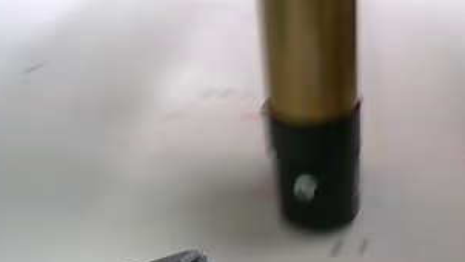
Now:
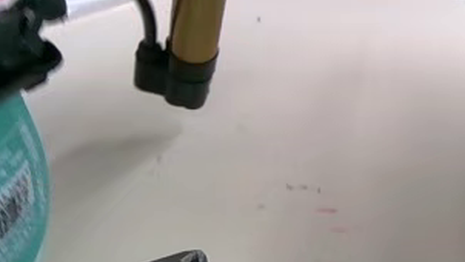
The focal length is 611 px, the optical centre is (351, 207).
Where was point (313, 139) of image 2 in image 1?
[243, 40]
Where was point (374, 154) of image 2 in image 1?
hidden
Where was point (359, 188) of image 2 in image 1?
hidden
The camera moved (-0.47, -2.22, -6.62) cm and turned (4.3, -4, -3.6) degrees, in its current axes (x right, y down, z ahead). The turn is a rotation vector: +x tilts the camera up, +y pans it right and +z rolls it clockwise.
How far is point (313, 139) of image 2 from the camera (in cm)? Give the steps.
In image 1: (243, 40)
Lens distortion: small
Corrected for the turn = (243, 40) rotated by (-4.3, 4, 3.6) degrees = (297, 85)
Parallax in y = 85 - 139 = -54 px
Pixels from centre = 85 - 207 = -122 px
Depth = (focal length * move down - pixels from centre * move ahead) / parallax = (611 * (-2.22) - (-122) * (-6.62)) / (-54) = (-1356.42 - 807.64) / (-54) = -2164.06 / (-54) = 40.1 cm
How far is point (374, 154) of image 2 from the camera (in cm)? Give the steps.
In image 1: hidden, so can't triangulate
Estimated depth ~ 38.5 cm
